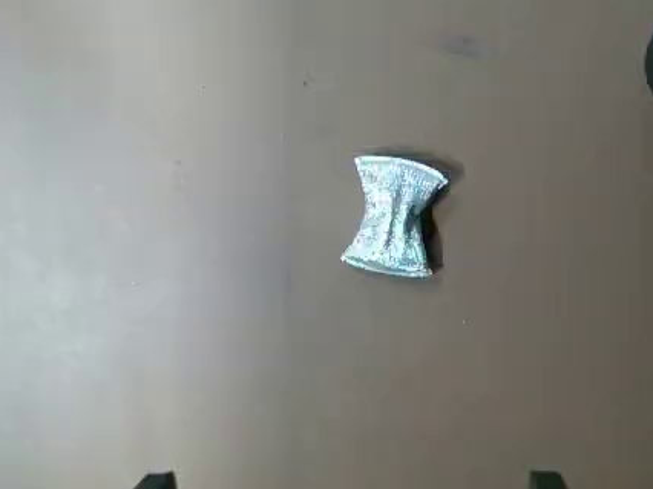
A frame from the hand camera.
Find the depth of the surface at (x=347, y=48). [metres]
Estimated at 0.603 m.
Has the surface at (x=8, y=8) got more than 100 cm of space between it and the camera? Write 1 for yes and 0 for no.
0
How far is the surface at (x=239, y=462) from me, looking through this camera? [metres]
0.686 m from the camera.
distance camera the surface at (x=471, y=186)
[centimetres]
It's about 60.4 cm away.
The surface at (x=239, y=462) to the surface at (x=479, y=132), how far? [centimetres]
Close to 45.4 cm.
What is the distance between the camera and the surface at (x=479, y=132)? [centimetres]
59.6 cm.
